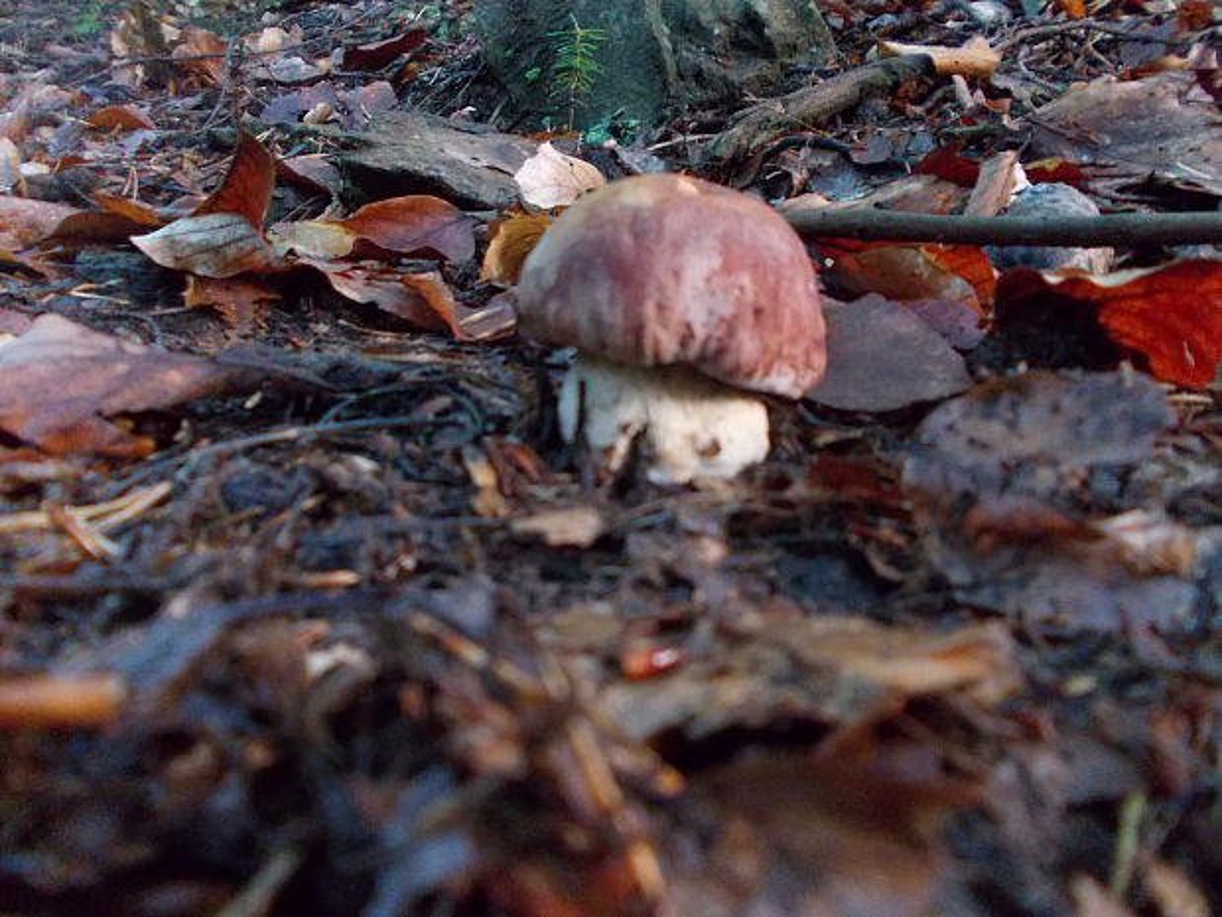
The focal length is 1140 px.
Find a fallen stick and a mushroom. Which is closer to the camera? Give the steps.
Fallen stick: at (814, 105), depth ≈ 52.8 cm
Mushroom: at (673, 322), depth ≈ 24.9 cm
Comparison: 24.9 < 52.8
Answer: mushroom
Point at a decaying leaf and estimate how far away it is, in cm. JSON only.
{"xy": [813, 677], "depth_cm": 18.6}
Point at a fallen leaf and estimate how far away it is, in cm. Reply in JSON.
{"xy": [1037, 501], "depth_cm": 23.6}
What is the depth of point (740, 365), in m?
0.255
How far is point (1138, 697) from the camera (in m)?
0.207
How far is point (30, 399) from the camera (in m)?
0.270
